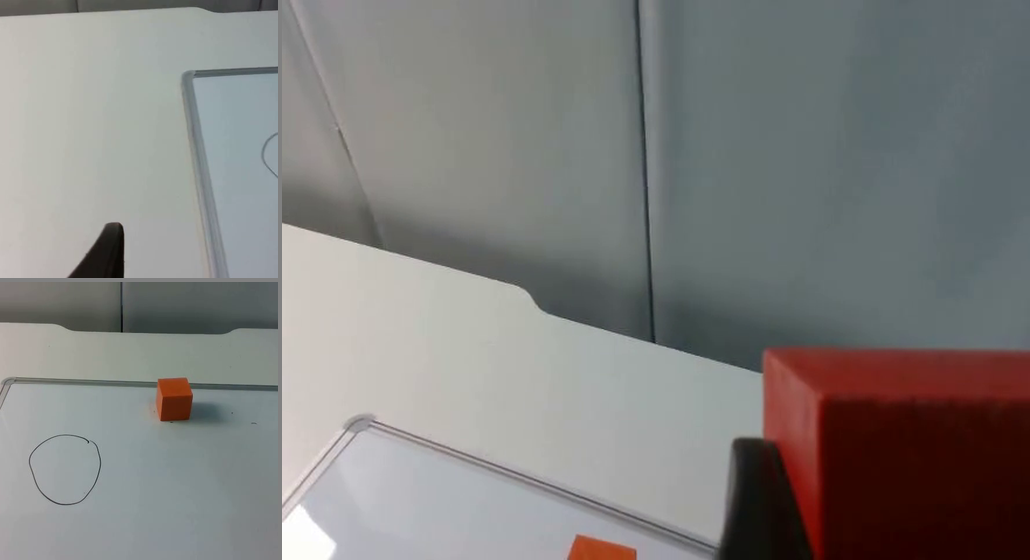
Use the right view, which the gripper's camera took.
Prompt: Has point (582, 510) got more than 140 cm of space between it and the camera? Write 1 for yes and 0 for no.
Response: 0

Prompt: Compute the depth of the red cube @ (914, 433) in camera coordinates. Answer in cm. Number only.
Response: 8.3

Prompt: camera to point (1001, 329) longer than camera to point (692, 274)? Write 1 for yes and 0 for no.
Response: 0

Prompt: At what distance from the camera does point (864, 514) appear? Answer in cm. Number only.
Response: 8.5

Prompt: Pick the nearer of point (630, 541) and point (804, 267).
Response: point (630, 541)

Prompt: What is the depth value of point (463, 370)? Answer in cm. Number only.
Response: 75.6

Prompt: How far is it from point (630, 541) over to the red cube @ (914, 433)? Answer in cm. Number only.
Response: 56.2

